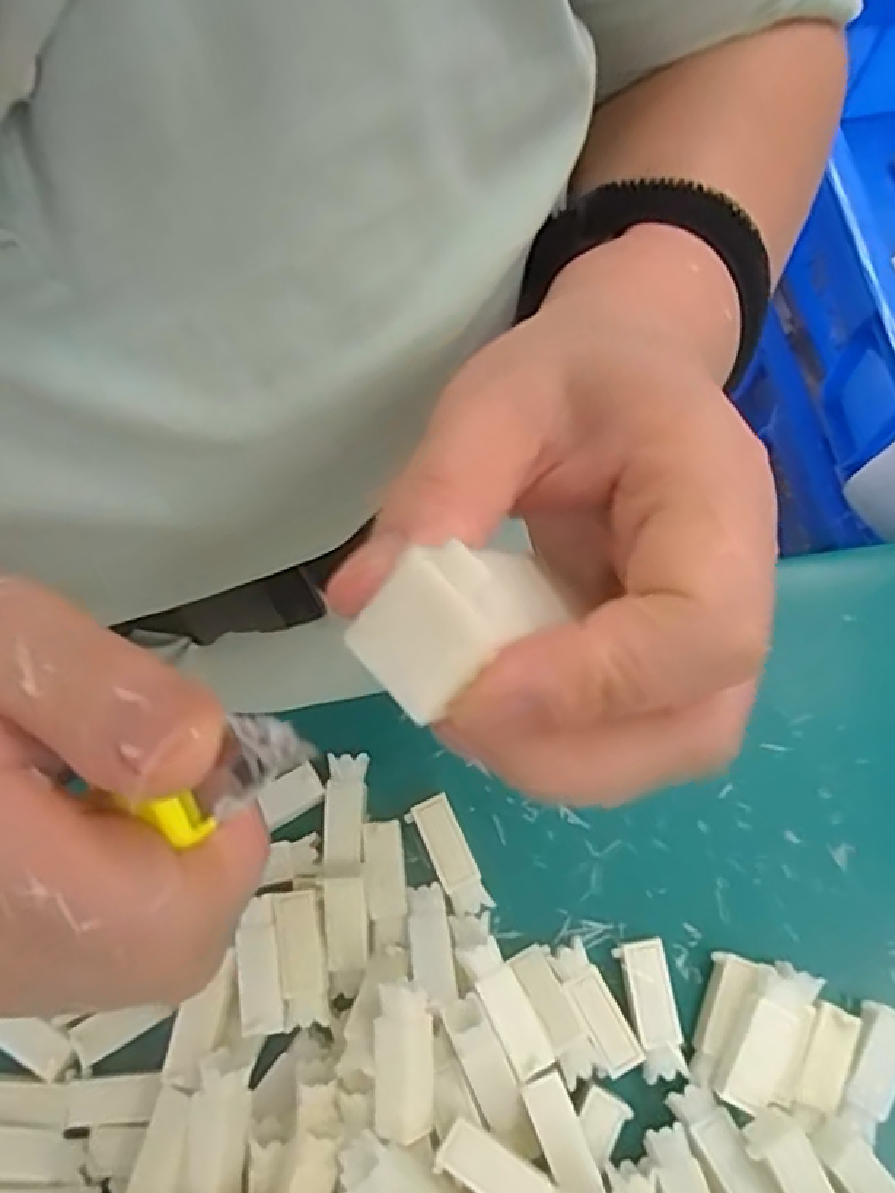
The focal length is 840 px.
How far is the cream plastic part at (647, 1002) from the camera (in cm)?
41.3
